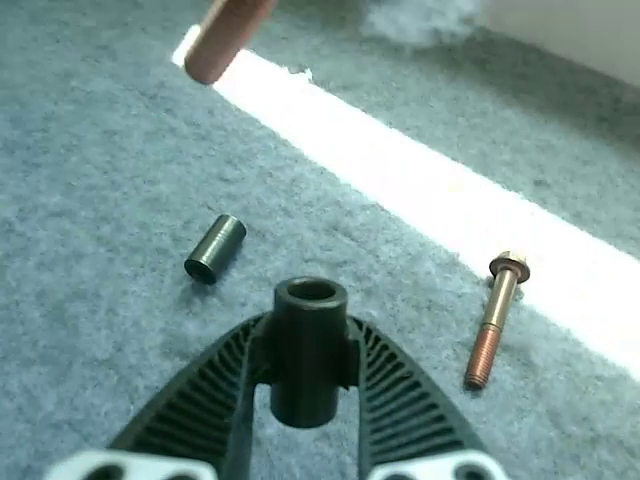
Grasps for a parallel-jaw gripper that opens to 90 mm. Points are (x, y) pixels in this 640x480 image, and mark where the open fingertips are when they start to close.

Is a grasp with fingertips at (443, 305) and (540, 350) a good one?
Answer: Yes

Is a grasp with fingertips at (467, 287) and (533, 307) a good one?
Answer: Yes

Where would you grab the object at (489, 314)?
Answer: [[457, 308], [528, 333]]

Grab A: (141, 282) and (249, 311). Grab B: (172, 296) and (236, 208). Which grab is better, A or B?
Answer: B

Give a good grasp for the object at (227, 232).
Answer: [[187, 241], [253, 265]]

